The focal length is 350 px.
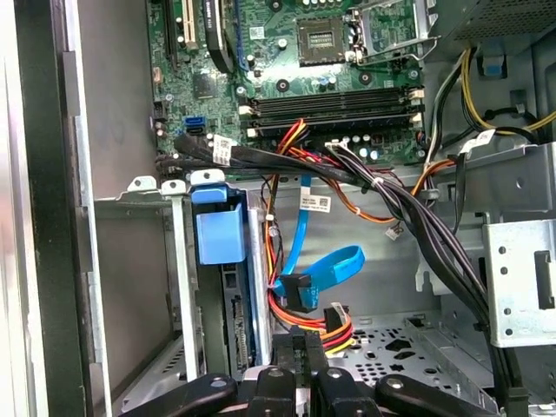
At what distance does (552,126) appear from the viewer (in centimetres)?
29.2

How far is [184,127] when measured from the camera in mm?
317

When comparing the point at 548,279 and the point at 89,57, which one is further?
the point at 89,57

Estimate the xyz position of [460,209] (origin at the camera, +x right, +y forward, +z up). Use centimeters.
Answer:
(12.7, 23.6, 0.2)

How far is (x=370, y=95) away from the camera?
305 mm

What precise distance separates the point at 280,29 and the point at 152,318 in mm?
276

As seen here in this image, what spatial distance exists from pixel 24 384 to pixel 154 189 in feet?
1.024

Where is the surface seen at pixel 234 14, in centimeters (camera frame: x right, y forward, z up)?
(-3.5, 29.1, 16.8)

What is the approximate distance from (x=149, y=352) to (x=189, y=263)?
0.402 feet

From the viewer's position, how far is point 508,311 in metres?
0.166

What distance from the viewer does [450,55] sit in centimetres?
30.6

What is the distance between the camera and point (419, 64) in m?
0.308

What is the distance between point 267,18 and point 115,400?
32.0cm

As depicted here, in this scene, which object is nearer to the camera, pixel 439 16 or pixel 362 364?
pixel 362 364

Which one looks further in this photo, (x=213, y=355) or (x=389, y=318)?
(x=389, y=318)

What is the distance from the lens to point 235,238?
6.92 inches

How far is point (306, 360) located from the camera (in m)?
0.133
